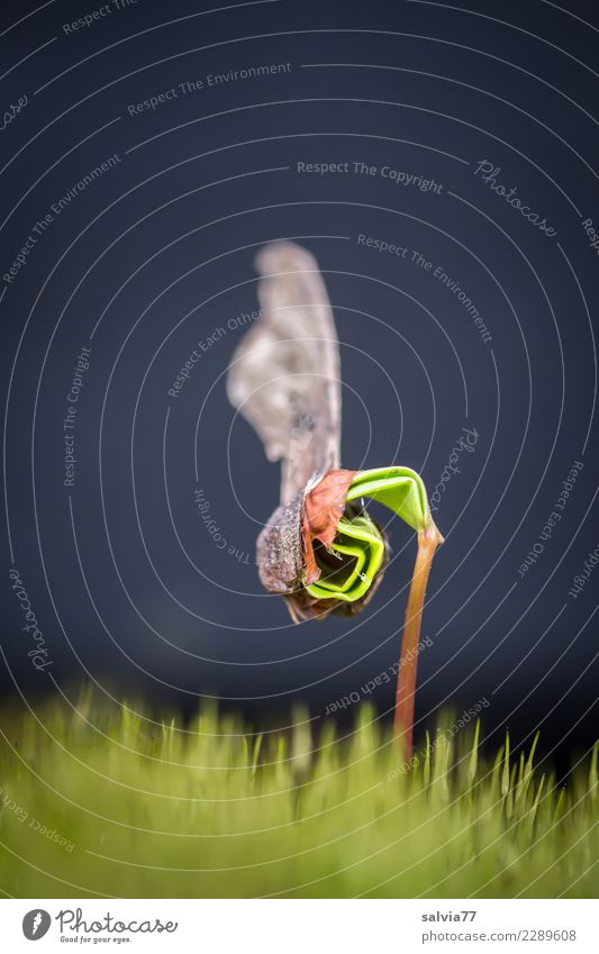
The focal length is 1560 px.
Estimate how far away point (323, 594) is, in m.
0.141
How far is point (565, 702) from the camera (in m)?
0.171
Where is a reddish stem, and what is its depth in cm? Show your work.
Position in the image: (413, 637)
Endpoints: (406, 759), (430, 520)
Span in the image = sqrt((430 - 406)**2 + (759 - 520)**2) = 240 px
Actual span ~ 2.2 cm
Depth = focal length * actual span / span in the image = 1560 * 2.2 / 240 = 14.3 cm
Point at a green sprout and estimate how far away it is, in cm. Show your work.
Position in the image: (312, 475)
Endpoints: (263, 251), (407, 754)
Span in the image = sqrt((407 - 263)**2 + (754 - 251)**2) = 523 px
Actual span ~ 4.8 cm
Depth = focal length * actual span / span in the image = 1560 * 4.8 / 523 = 14.3 cm
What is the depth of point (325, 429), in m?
0.145
